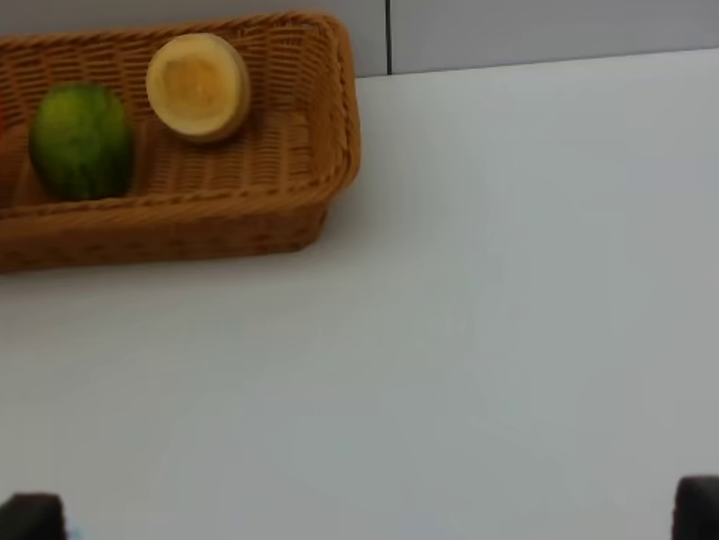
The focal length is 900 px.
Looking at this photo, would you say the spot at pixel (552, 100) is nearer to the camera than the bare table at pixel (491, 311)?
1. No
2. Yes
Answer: 1
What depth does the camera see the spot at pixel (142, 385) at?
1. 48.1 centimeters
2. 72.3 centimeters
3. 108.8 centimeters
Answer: 1
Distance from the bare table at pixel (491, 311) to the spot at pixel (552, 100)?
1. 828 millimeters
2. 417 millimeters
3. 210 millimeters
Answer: 3
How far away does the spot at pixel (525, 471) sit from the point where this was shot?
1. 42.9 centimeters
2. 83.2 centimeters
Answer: 1
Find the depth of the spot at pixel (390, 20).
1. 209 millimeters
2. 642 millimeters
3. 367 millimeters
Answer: 2
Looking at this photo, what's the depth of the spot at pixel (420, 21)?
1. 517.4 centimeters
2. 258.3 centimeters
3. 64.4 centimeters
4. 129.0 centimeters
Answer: 3
